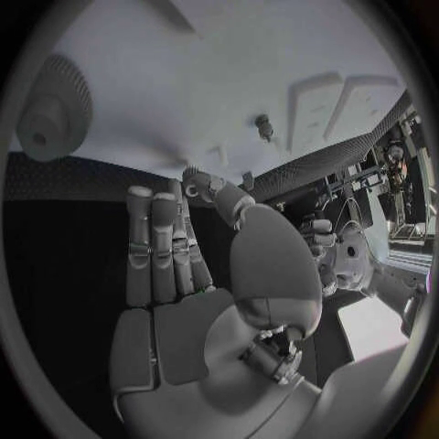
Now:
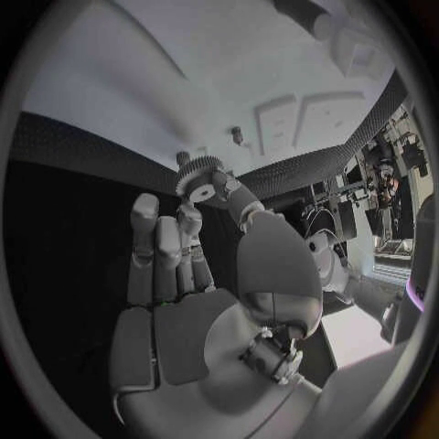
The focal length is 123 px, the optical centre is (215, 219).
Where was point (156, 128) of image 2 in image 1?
[148, 128]
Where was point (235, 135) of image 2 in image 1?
[261, 127]
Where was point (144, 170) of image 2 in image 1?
[143, 184]
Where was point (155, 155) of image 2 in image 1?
[153, 164]
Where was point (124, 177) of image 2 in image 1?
[121, 195]
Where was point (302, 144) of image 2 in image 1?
[333, 135]
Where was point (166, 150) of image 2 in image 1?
[167, 156]
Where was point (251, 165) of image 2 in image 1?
[273, 163]
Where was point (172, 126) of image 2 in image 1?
[171, 121]
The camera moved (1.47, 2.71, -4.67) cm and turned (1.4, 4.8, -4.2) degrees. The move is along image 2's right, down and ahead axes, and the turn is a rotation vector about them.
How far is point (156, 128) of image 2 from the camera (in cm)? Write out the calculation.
Same point in image 1: (148, 128)
Lens distortion: too large to triangulate
Estimated depth ≈ 12.2 cm
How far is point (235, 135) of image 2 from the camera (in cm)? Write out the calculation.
Same point in image 1: (261, 127)
Lens distortion: too large to triangulate
Estimated depth ≈ 14.9 cm
